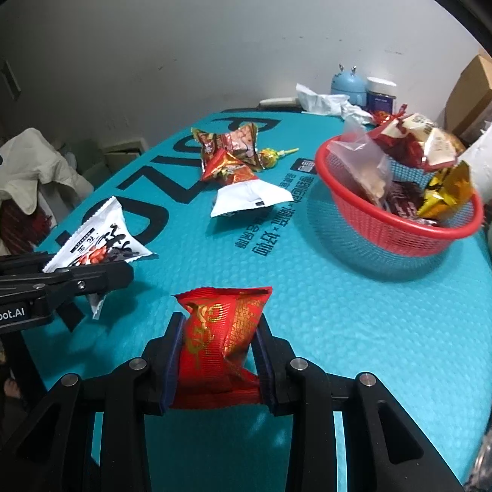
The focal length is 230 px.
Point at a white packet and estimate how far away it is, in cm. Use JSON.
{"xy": [253, 193], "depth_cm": 21.2}
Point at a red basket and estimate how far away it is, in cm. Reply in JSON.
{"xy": [392, 233], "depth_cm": 13.0}
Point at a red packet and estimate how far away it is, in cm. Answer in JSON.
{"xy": [220, 327], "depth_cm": 9.6}
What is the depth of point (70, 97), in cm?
84.5
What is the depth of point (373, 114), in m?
0.319
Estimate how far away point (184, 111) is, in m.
0.676
